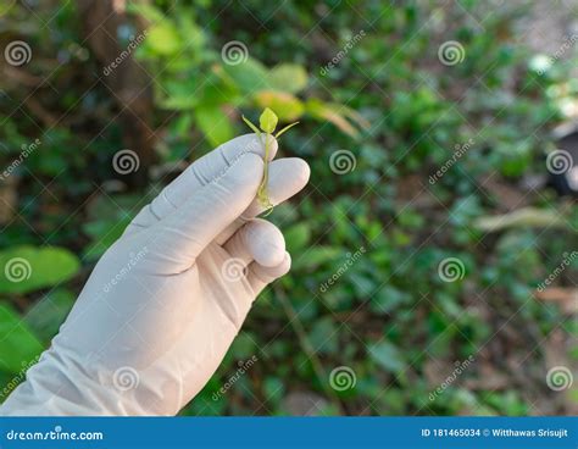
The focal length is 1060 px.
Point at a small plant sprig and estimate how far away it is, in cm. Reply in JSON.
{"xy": [268, 131], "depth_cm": 56.5}
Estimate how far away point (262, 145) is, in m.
0.58
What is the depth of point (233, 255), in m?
0.60
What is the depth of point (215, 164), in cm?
59.2
